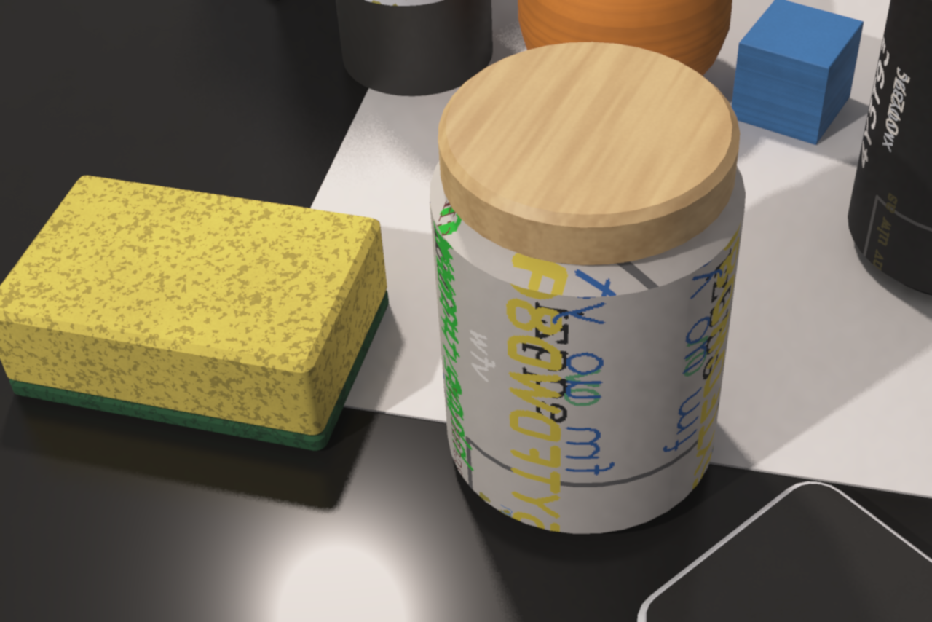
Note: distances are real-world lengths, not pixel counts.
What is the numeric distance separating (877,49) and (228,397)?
29.7 centimetres

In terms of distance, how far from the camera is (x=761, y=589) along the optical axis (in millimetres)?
356

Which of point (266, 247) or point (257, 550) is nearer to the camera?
point (257, 550)

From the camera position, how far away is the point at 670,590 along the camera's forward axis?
0.357m

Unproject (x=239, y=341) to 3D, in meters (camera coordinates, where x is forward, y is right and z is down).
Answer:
(0.387, -0.063, 0.008)

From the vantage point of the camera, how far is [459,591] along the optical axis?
36.9cm

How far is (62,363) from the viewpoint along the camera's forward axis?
0.407 meters

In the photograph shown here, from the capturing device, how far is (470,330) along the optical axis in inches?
13.28

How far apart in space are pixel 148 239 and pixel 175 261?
14 mm

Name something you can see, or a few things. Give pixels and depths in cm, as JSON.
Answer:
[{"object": "sponge", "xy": [195, 309], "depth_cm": 39.7}]

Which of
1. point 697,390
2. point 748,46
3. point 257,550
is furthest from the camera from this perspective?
point 748,46

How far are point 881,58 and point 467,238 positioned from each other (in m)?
0.164

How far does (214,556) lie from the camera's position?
380 millimetres

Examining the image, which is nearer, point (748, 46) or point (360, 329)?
point (360, 329)

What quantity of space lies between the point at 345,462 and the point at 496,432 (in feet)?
0.212

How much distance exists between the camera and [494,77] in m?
0.338

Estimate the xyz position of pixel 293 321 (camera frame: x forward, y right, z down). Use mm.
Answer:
(392, -49, 3)

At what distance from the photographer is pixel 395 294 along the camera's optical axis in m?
0.451
